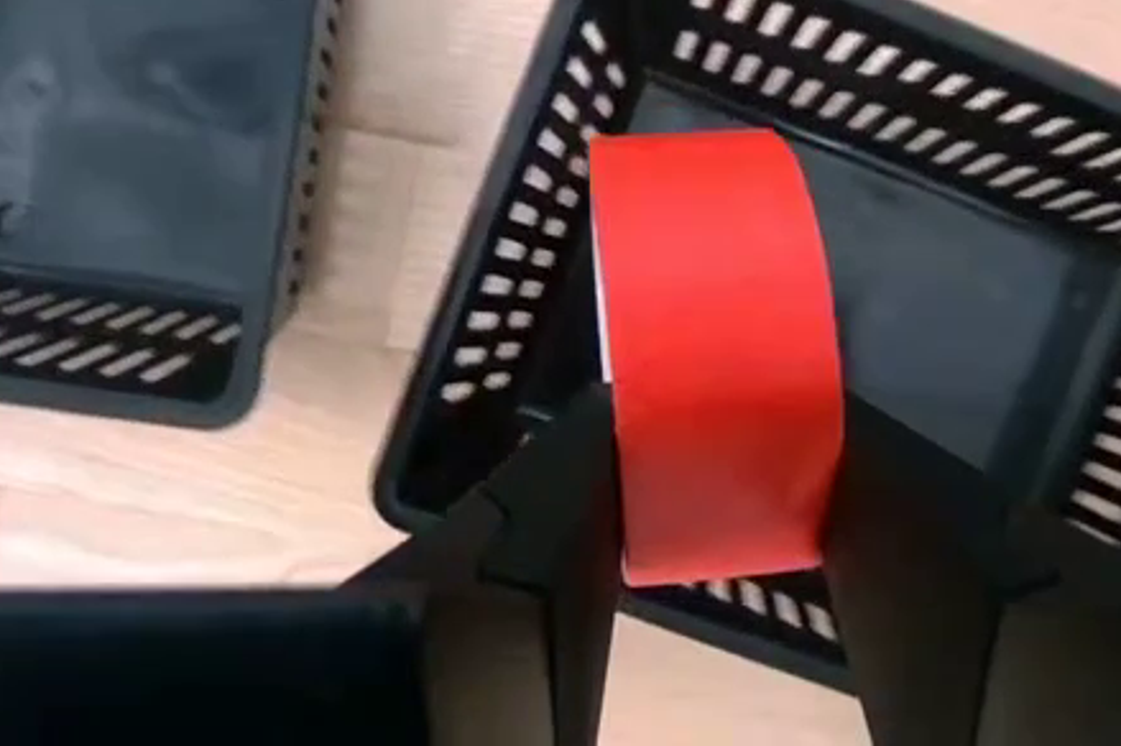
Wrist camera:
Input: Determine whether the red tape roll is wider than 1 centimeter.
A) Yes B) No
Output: A
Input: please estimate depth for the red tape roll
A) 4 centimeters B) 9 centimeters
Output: B
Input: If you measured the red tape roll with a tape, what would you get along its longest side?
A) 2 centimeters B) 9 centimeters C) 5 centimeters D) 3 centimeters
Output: C
